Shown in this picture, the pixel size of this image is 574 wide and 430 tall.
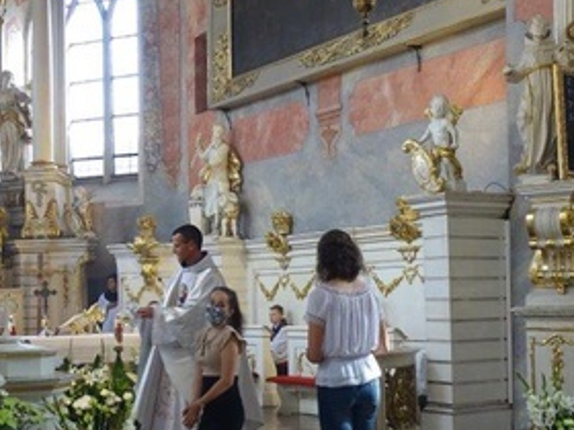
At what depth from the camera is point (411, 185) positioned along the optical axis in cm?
1274

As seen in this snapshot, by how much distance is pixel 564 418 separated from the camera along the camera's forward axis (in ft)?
24.2

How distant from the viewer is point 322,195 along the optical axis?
14.3 metres

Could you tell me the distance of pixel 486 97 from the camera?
11342 mm

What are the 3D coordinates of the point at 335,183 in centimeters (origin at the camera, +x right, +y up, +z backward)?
(61, 39, -1417)

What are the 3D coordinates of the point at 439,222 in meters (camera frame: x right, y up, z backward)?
(1.32, -0.07, -9.59)

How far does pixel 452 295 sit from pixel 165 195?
29.1ft

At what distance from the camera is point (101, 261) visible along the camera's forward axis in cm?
1772

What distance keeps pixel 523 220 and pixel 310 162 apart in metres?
5.16

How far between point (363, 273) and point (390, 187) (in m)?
6.80

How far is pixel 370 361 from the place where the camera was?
609 cm

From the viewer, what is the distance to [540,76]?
8.63 meters

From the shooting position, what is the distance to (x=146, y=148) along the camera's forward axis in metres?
17.8

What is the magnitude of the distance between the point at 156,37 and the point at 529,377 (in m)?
10.8

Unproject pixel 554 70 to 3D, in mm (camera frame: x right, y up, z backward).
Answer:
(1990, 1068, -8319)

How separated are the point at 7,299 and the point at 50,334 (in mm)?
3320

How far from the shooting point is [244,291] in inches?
579
